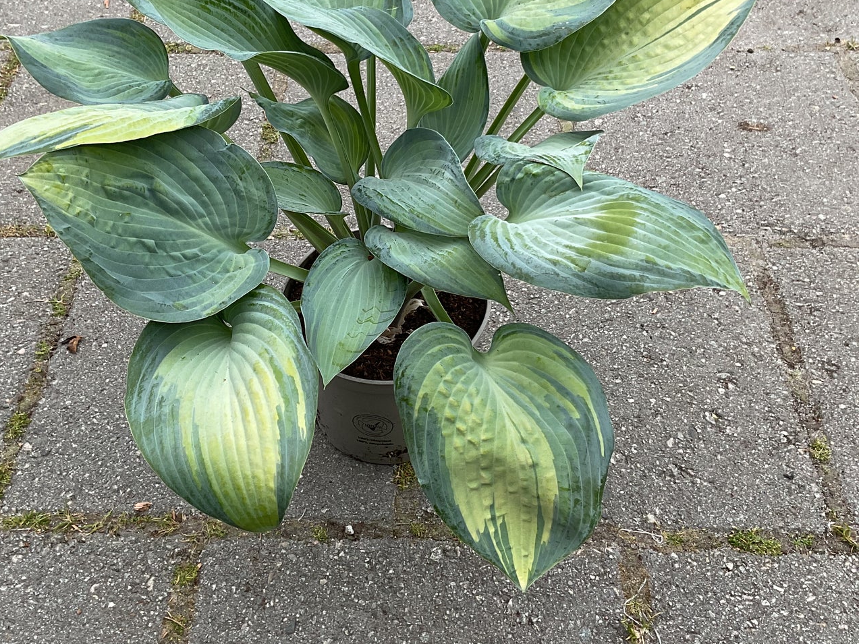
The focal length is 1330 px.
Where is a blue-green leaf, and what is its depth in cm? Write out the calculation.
Position in the image: (599, 236)
Endpoints: (477, 218), (732, 259)
Size in pixels = sqrt((732 - 477)^2 + (259 - 218)^2) = 258 px
Real size ≈ 15.6 cm
Depth = focal length * real size / size in pixels = 1330 * 15.6 / 258 = 80.4 cm
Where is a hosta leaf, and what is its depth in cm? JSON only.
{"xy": [98, 127], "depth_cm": 80.8}
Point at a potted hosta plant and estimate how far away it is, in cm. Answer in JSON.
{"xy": [397, 201], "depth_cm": 87.8}
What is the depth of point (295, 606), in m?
1.024
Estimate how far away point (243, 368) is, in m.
0.830
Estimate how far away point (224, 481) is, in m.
0.790
